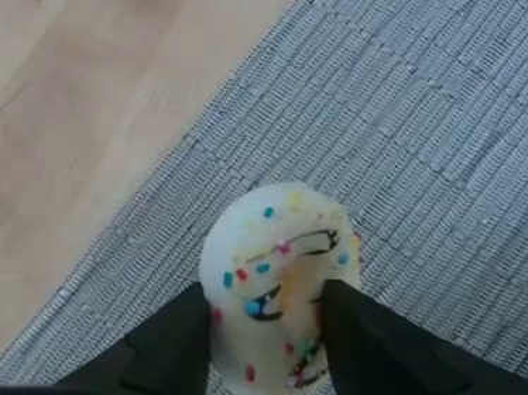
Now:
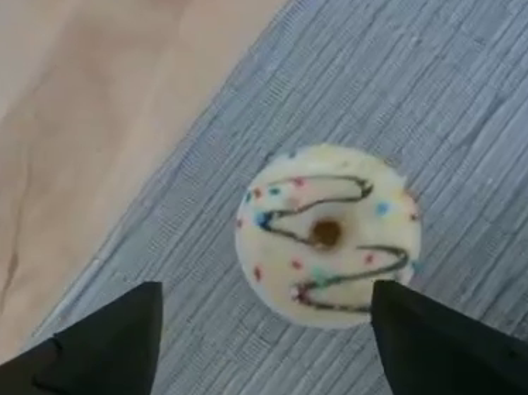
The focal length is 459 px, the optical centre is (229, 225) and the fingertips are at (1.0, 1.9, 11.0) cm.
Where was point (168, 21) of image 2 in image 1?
[150, 40]
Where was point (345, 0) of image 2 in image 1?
[338, 24]
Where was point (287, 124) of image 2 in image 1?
[273, 152]
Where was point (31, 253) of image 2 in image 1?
out of view
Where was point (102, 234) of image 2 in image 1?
[70, 263]
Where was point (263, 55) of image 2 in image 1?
[250, 77]
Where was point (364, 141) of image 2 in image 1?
[355, 173]
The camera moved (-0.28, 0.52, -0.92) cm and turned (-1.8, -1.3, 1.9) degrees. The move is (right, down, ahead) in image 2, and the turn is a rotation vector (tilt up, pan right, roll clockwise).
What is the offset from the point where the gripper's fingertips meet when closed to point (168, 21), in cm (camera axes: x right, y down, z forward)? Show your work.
Same point in image 1: (150, 40)
Lens distortion: small
Corrected for the turn = (150, 40) rotated by (1.8, 1.3, -1.9) degrees = (153, 26)
Disparity in x = 153 - 168 = -15 px
Pixels from centre = 153 - 229 = -76 px
Depth = (focal length · move right - pixels from centre · move ahead) / disparity = (459 · (-0.28) - (-76) · (-0.92)) / (-15) = (-128.52 - 69.92) / (-15) = -198.44 / (-15) = 13.2 cm
Right of the camera = (x - centre x) · depth / focal length = (168 - 229) · 13.2 / 459 = -1.8 cm
Down from the camera = (y - centre y) · depth / focal length = (21 - 225) · 13.2 / 459 = -5.9 cm
Offset = (right, down, depth) - fingertips = (-1.8, -5.9, 13.2) - (1.0, 1.9, 11.0) = (-2.8, -7.8, 2.2) cm
Would the fingertips close on that exact spot? no
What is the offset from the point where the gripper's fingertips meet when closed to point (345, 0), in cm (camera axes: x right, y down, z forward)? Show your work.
Same point in image 1: (338, 24)
Lens distortion: small
Corrected for the turn = (338, 24) rotated by (1.8, 1.3, -1.9) degrees = (344, 2)
Disparity in y = 2 - 0 = 2 px, too small to triangulate
Depth ≈ 13.7 cm
Right of the camera = (x - centre x) · depth / focal length = (345 - 229) · 13.7 / 459 = 3.5 cm
Down from the camera = (y - centre y) · depth / focal length = (0 - 225) · 13.7 / 459 = -6.7 cm
Offset = (right, down, depth) - fingertips = (3.5, -6.7, 13.7) - (1.0, 1.9, 11.0) = (2.5, -8.6, 2.7) cm
Would the fingertips close on that exact spot? no
